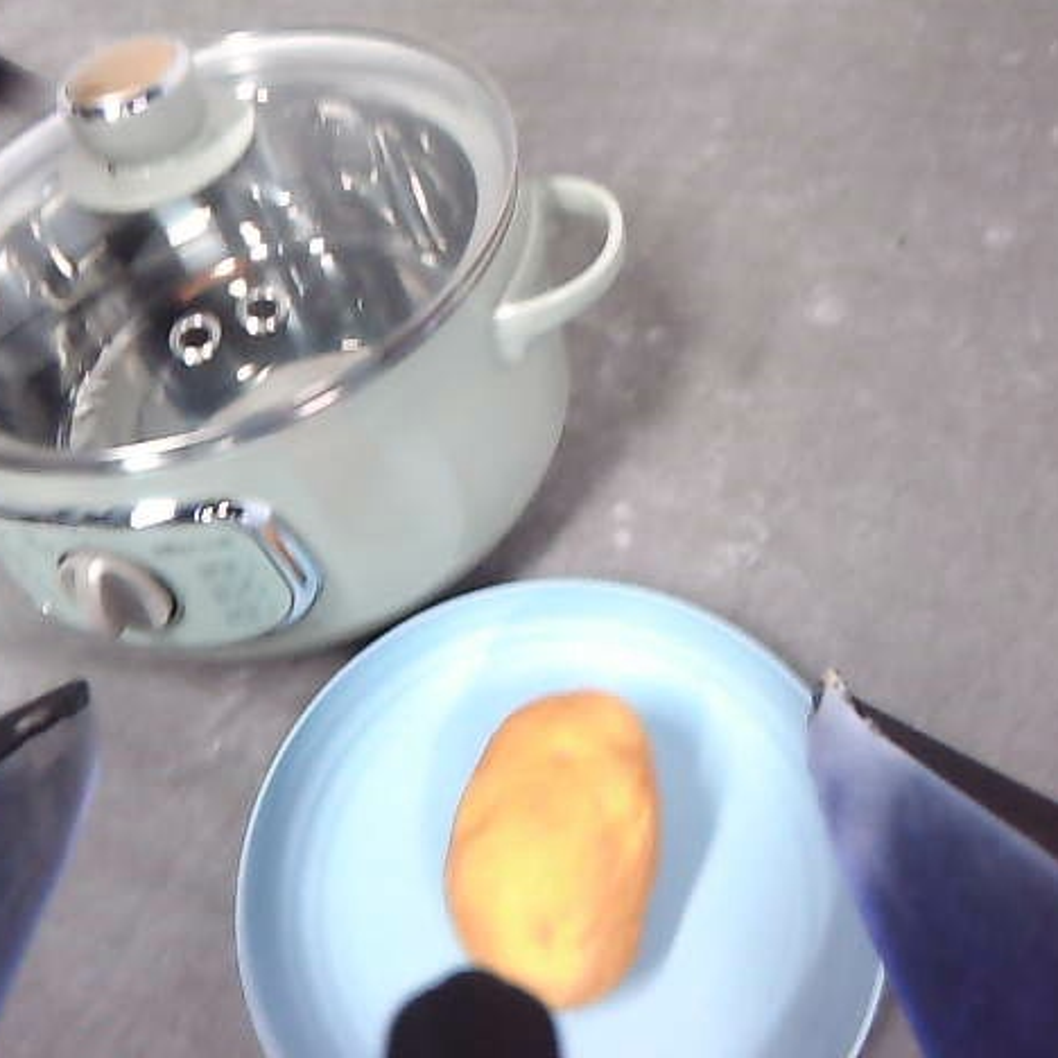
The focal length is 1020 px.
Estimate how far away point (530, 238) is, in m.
0.35
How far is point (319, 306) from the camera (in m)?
0.48
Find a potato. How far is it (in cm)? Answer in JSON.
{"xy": [557, 821], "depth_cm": 28.7}
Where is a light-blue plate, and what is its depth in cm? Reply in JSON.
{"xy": [326, 860], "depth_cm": 35.2}
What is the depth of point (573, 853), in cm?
28.3
